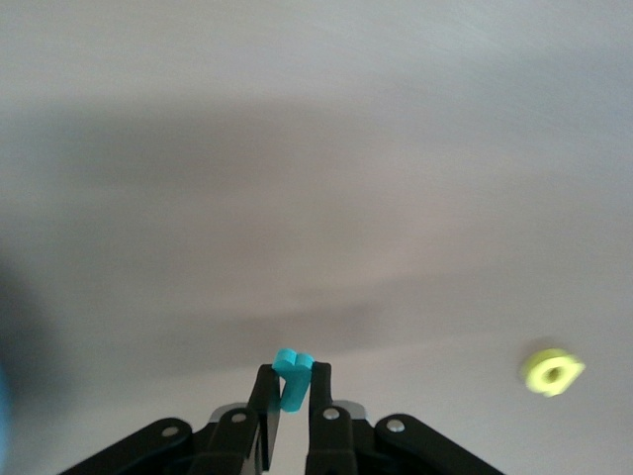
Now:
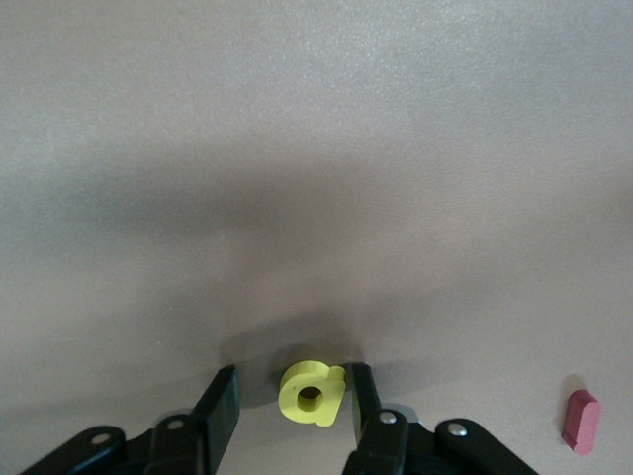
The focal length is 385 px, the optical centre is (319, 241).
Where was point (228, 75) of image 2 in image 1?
[598, 150]
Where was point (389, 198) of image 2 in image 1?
out of view
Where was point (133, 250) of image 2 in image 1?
[477, 255]
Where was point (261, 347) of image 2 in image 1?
[525, 335]
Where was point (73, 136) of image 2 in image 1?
[479, 170]
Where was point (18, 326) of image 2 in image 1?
[370, 295]
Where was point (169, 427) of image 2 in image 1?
on the gripper
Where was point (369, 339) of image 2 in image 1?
[595, 339]
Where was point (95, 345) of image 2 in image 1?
[416, 318]
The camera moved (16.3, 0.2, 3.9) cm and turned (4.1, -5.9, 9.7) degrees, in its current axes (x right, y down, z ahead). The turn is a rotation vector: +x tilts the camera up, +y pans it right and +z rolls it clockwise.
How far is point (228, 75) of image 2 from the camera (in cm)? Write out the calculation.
In image 1: (598, 150)
Lens distortion: small
With the camera's turn undone = (598, 150) rotated by (-4.1, 5.9, -9.7) degrees = (638, 121)
Shift in x = 638 - 228 = 410 px
Pixels from centre = 638 - 319 = 319 px
Depth = (focal length * move right - pixels from centre * move ahead) / shift = (385 * 16.3 - 319 * 3.9) / 410 = (6275.5 - 1244.1) / 410 = 5031.4 / 410 = 12.3 cm
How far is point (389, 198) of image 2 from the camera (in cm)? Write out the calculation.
In image 1: out of view, so can't triangulate
Depth ~ 13.6 cm
